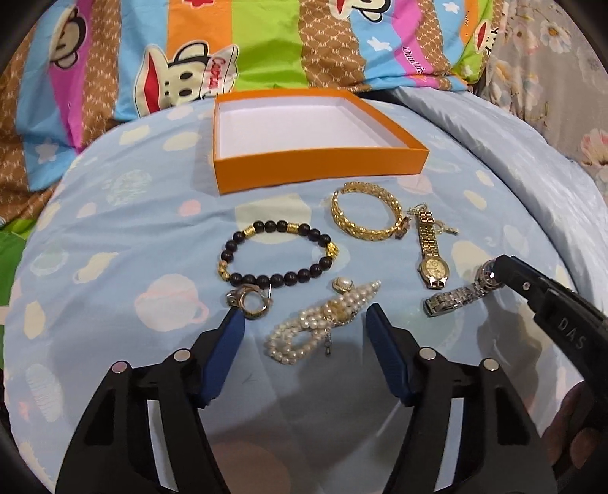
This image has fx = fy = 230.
Q: Distance of the surface at (x=387, y=64) from camera < 90 centimeters? Reply YES or NO.
A: YES
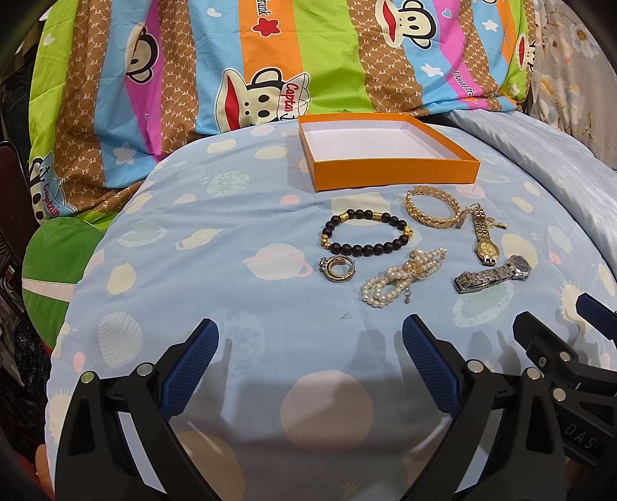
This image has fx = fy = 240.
Q: Distance of the surface at (x=229, y=279) from camera < 10 centimeters? Reply YES or NO.
A: NO
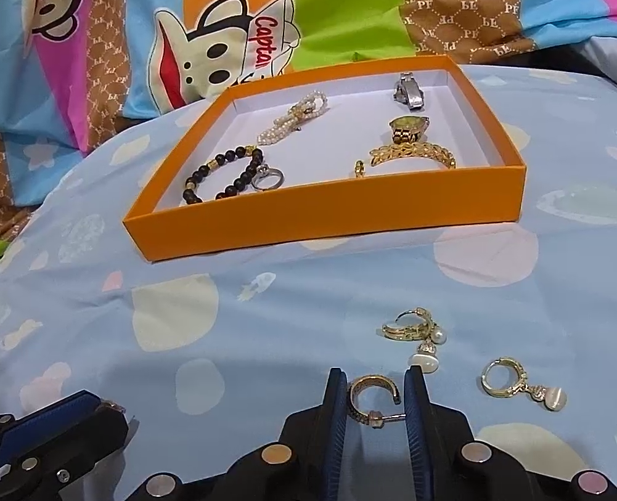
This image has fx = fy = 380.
Q: Distance of the surface at (x=275, y=256) from camera < 37 centimeters? Reply YES or NO.
A: YES
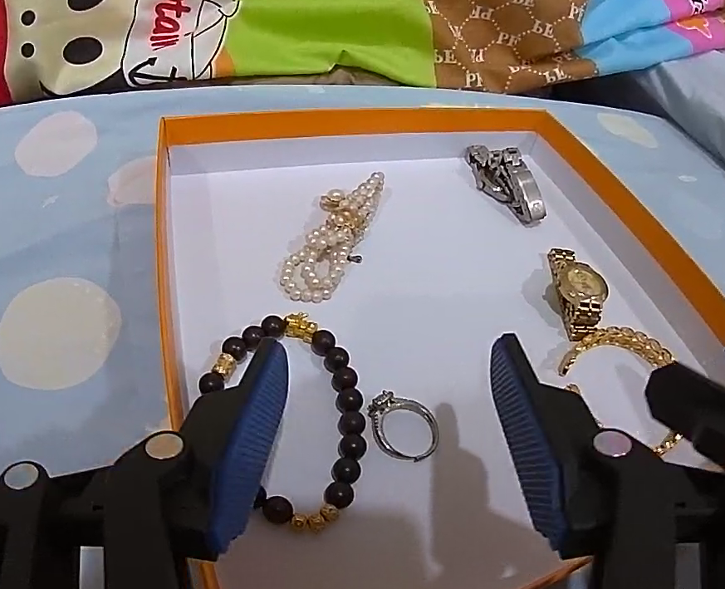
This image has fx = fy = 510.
Q: Distance of the surface at (x=531, y=149) from camera < 20 centimeters? Reply YES or NO.
A: NO
